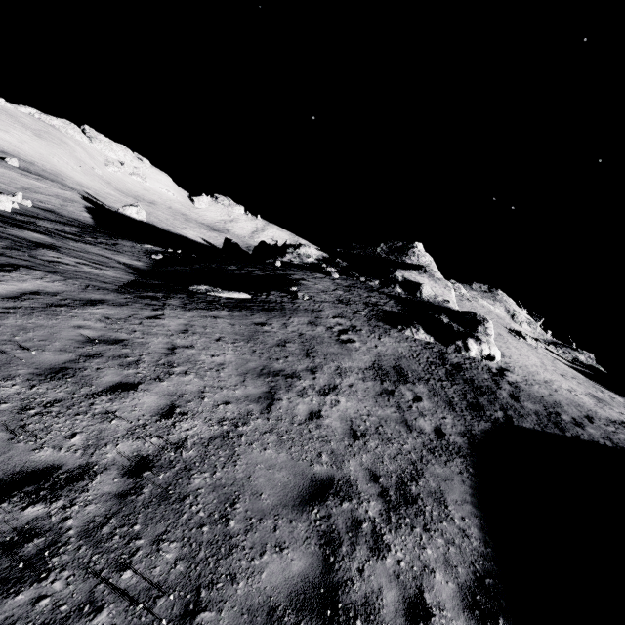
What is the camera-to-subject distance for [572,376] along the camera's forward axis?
94.2ft

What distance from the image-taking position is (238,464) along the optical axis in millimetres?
5207

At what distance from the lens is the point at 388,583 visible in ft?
13.4

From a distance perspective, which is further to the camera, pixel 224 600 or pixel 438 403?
pixel 438 403

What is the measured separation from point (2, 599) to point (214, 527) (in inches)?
77.2

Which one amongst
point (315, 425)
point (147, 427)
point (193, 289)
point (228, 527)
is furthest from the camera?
point (193, 289)

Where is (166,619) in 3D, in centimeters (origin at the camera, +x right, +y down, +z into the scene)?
(-141, 296, 301)

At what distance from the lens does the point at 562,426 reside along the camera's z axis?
12.9 meters

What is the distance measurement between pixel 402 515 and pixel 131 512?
4212 mm

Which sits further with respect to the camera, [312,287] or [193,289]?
[312,287]

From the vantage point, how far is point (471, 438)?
9.47m

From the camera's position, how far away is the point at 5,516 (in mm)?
3434

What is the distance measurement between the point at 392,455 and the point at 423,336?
13.2 m

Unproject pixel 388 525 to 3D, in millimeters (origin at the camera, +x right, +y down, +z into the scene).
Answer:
(1218, 3433, 5027)

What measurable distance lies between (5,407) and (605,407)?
89.8 feet

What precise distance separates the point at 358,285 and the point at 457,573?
1022 inches

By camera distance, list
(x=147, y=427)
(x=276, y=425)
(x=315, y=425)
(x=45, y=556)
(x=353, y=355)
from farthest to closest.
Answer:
1. (x=353, y=355)
2. (x=315, y=425)
3. (x=276, y=425)
4. (x=147, y=427)
5. (x=45, y=556)

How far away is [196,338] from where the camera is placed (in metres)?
9.40

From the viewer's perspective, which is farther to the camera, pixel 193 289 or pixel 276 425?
pixel 193 289

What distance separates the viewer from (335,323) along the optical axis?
16.4m

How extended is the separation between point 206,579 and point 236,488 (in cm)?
131

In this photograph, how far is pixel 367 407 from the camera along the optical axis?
8.98 metres

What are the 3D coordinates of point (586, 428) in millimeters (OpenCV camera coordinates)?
(11861, 5011, 13531)
